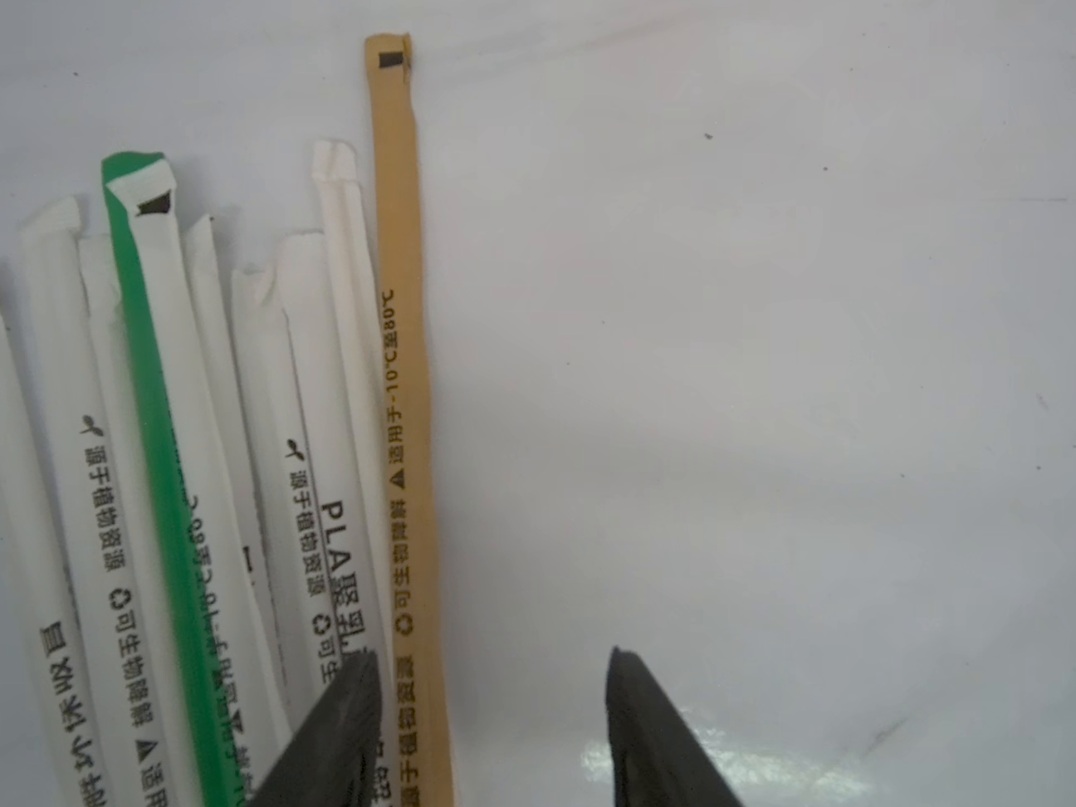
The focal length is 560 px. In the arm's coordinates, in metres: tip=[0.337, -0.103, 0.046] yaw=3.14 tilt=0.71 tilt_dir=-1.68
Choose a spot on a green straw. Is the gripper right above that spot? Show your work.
Green straw: at (174, 521)
Spot straight below the gripper: (484, 645)
Gap right in the image ≈ -0.071 m
Gap up in the image ≈ 0.026 m
Image right, in the arm's axes = (cos(yaw), sin(yaw)) = (cos(3.14), sin(3.14)) = (-1.000, 0.002)
Image up, in the arm's axes = (-sin(yaw), cos(yaw)) = (-0.002, -1.000)
Move = gap right × image right + gap up × image up = -0.071 × (-1.000, 0.002) + 0.026 × (-0.002, -1.000) = (0.071, -0.026) m
New position = tip + move = (0.337, -0.103) + (0.071, -0.026) = (0.408, -0.129) m
Distance to move = √(0.071² + (-0.026)²) = 0.076 m
Lined up (within 0.02 m)? 0.076 ≥ 0.02, so no
